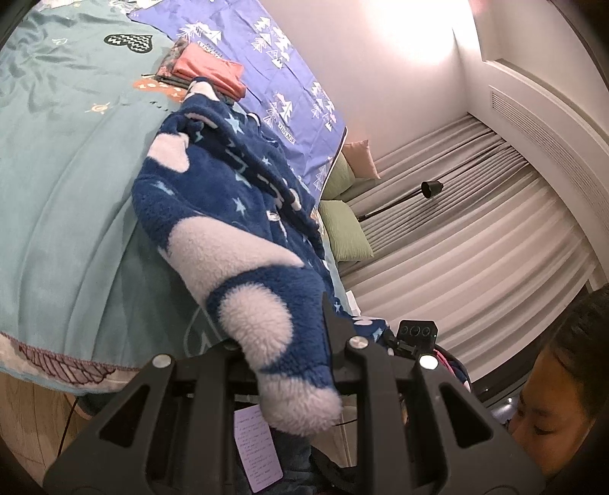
Operator: What is the direct line distance between point (x=125, y=262) and point (x=116, y=142), in centimeters?
Robot: Approximately 14.7 centimeters.
Operator: What is the direct line distance between point (x=359, y=166) and point (x=163, y=378), in centimeters?
Robot: Approximately 191.7 centimeters.
Operator: What is the direct line distance between point (x=200, y=147) and point (x=375, y=153), in centimeters?
Robot: Approximately 199.8 centimeters.
